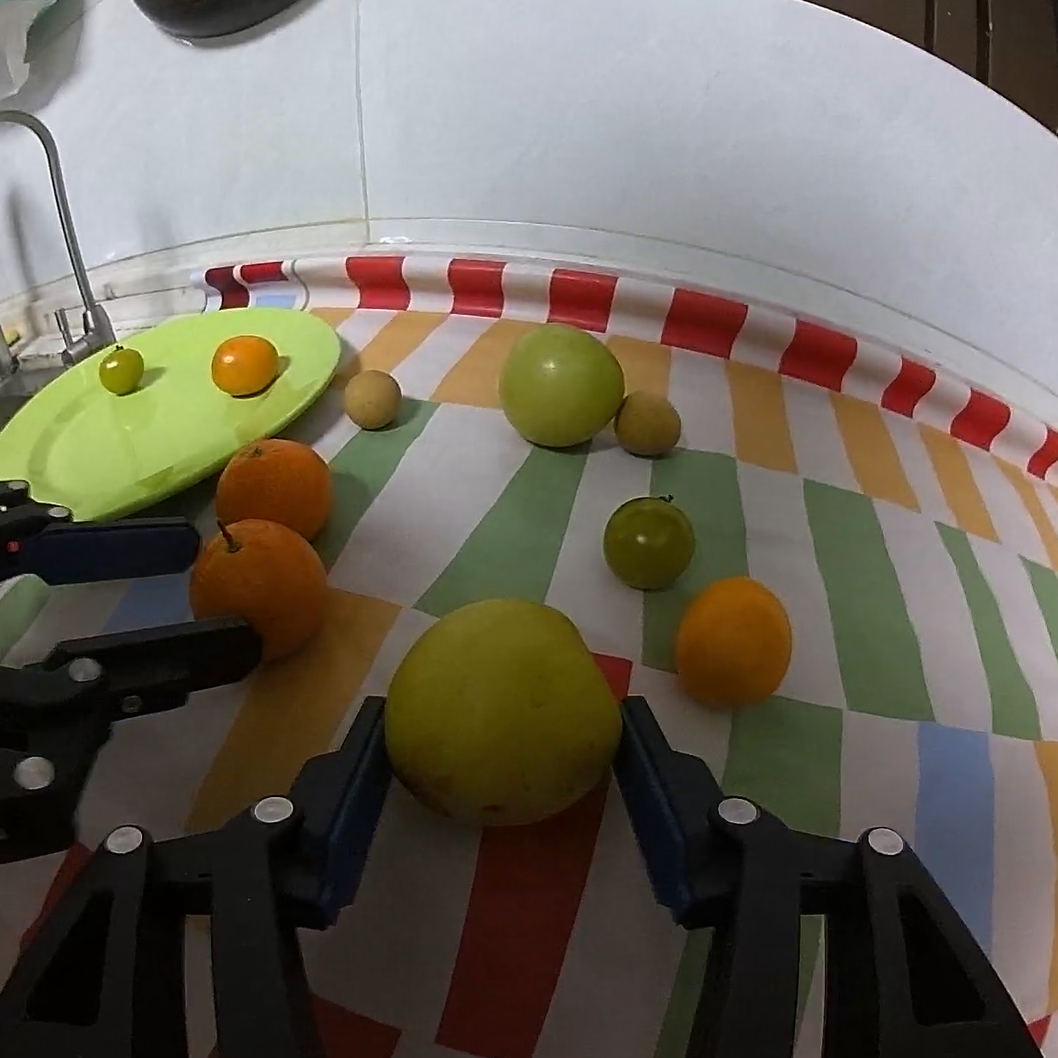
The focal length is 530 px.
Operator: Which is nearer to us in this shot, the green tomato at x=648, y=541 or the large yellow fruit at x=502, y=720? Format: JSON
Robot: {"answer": "large yellow fruit"}
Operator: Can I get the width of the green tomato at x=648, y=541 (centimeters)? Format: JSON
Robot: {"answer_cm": 2.8}
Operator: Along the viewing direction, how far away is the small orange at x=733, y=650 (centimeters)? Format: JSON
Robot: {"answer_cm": 12.1}
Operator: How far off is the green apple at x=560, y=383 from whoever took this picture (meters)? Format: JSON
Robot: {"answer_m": 0.185}
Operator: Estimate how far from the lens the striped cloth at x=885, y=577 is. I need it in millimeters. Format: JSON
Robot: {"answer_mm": 168}
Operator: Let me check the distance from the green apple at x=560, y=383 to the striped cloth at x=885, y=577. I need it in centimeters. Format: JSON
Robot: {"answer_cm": 14.7}
